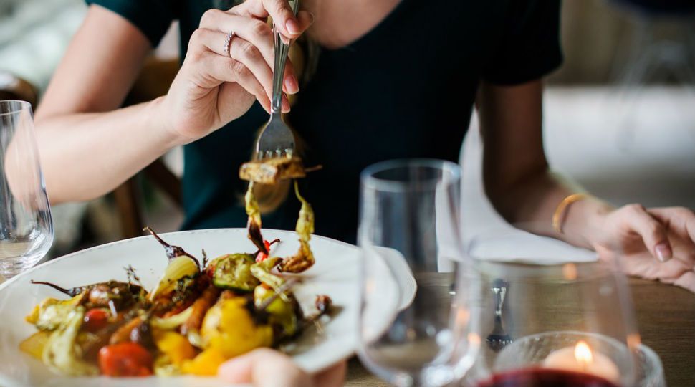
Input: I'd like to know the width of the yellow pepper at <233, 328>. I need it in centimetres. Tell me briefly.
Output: The yellow pepper at <233, 328> measures 4.4 centimetres across.
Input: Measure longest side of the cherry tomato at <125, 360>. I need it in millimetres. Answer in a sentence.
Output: Along its longest axis, the cherry tomato at <125, 360> measures 32 millimetres.
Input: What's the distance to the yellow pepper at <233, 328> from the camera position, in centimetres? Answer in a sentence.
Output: In camera coordinates, the yellow pepper at <233, 328> has a depth of 68.7 centimetres.
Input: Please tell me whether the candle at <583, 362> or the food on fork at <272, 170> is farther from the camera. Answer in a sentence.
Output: Of the pair the candle at <583, 362> and the food on fork at <272, 170>, the one farther out is the food on fork.
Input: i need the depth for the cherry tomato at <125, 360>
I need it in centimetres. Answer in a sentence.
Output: The camera sees the cherry tomato at <125, 360> at a depth of 67.9 centimetres.
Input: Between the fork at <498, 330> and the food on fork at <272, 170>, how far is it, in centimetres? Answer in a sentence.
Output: Measured in 3D, the distance from the food on fork at <272, 170> to the fork at <498, 330> is 18.9 centimetres.
